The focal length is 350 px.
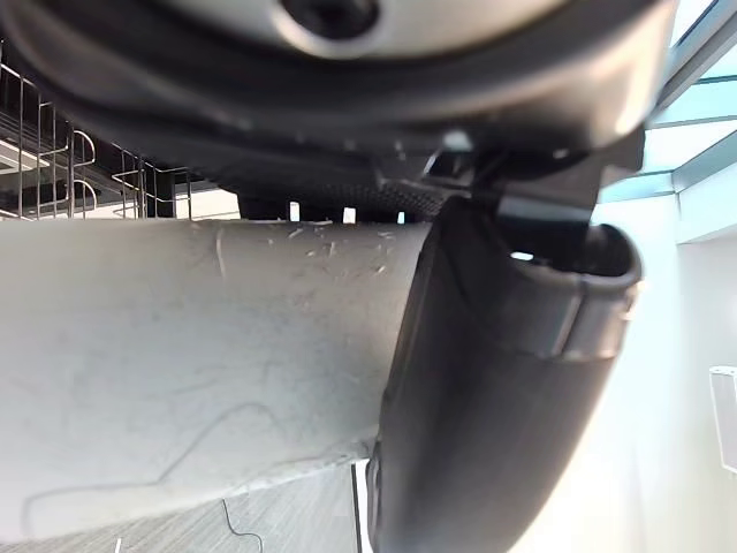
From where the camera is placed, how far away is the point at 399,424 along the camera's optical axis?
0.072 m

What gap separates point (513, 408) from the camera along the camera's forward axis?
2.25 inches

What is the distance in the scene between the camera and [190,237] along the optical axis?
0.083 m

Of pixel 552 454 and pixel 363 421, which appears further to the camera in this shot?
pixel 363 421

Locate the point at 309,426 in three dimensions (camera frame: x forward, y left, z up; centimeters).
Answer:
(8.5, 1.8, -3.3)

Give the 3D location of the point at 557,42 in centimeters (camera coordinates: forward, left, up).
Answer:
(4.1, -2.0, 2.9)

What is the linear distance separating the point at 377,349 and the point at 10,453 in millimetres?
78

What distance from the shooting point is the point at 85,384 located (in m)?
0.073

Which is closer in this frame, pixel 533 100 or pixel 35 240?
pixel 533 100

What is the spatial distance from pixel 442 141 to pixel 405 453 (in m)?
0.058

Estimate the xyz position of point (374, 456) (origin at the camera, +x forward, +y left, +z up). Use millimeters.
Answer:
(85, 2, -40)

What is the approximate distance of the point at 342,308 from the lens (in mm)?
92

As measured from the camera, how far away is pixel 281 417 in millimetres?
84

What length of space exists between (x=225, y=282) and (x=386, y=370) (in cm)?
4.6

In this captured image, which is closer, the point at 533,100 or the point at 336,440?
the point at 533,100

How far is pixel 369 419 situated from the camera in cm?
8.9

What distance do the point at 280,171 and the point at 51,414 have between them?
6.8 cm

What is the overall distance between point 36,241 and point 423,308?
3.25 inches

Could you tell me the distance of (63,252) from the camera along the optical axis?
0.247 ft

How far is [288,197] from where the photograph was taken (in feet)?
0.299

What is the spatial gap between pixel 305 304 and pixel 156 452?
0.045 m
